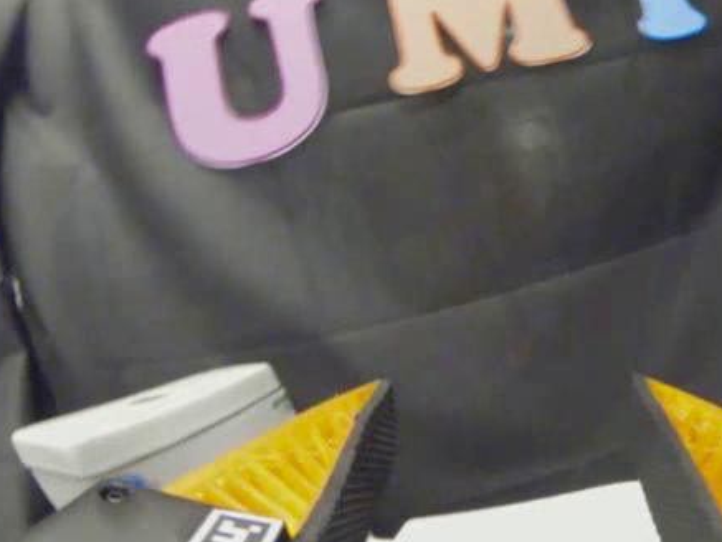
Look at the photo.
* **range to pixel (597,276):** 80.3 cm.
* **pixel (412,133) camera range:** 77.2 cm.
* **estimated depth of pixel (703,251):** 79.8 cm.
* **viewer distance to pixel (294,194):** 80.5 cm.
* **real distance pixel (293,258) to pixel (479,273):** 28.2 cm.
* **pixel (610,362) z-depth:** 80.6 cm.
